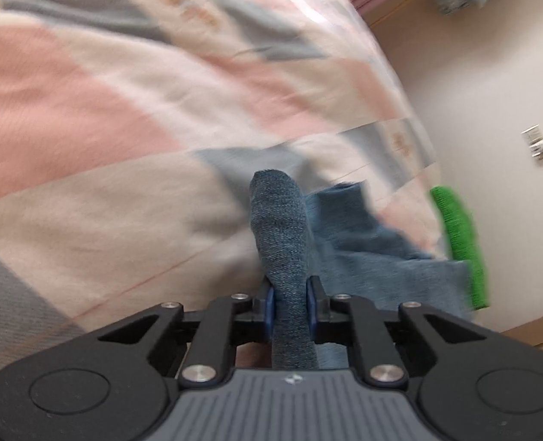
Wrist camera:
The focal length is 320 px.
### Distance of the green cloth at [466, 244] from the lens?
About 602 mm.

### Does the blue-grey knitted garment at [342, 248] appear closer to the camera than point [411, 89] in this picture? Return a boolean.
True

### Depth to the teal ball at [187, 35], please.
Not found.

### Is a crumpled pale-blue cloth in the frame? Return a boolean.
True

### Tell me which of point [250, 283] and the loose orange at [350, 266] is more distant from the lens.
No loose orange visible.

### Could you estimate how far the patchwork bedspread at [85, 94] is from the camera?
About 161 mm.

